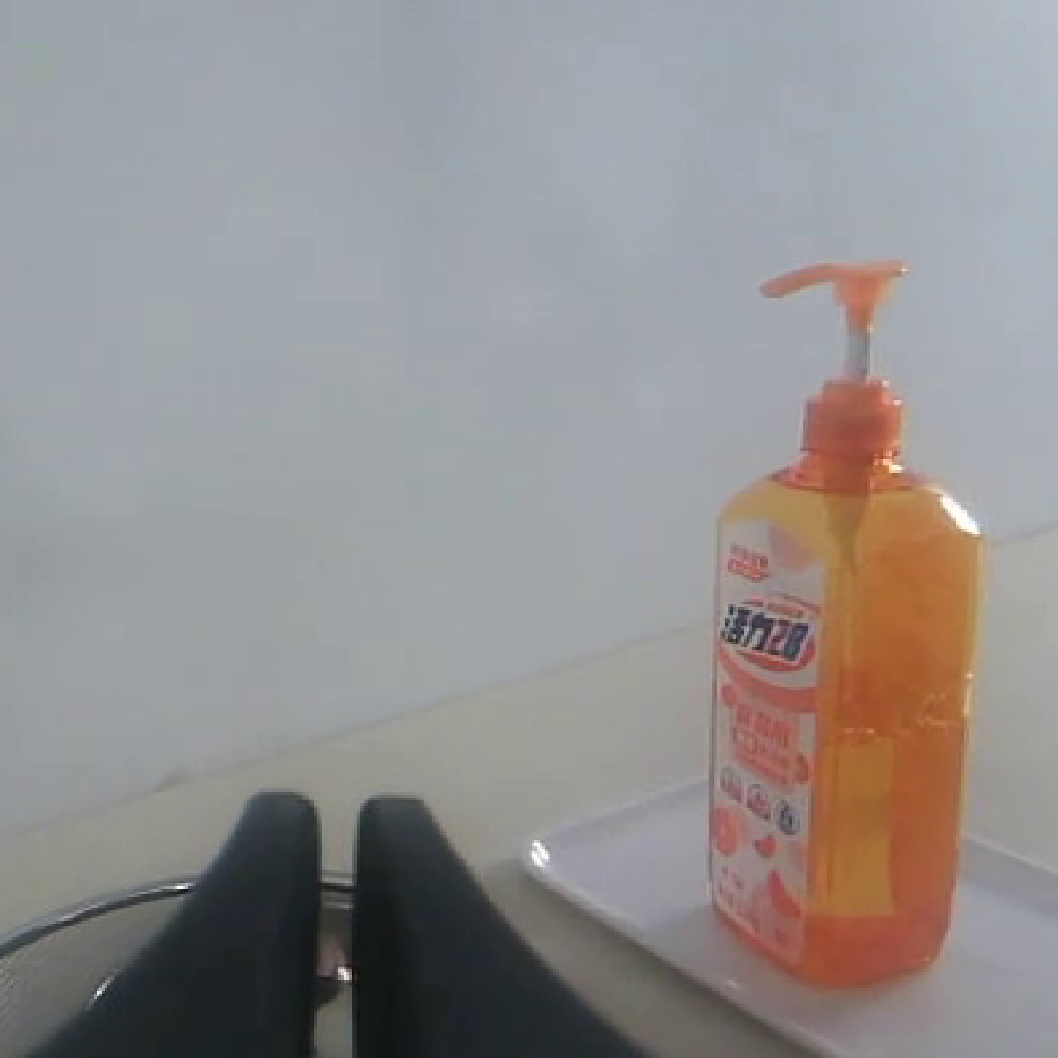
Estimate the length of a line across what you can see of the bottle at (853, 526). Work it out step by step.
Physical size ≈ 27.8 cm
Endpoints: (832, 990), (865, 263)
Size in pixels = √((865 − 832)² + (990 − 263)²) = 728 px
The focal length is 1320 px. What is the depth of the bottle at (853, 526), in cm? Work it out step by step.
Depth = focal length × physical size / size in pixels = 1320 × 27.8 / 728 = 50.4 cm
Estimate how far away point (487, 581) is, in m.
0.81
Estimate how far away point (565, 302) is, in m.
0.79
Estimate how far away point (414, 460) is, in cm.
76.3
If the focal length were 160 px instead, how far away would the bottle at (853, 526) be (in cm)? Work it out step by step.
Depth = focal length × physical size / size in pixels = 160 × 27.8 / 728 = 6.1 cm
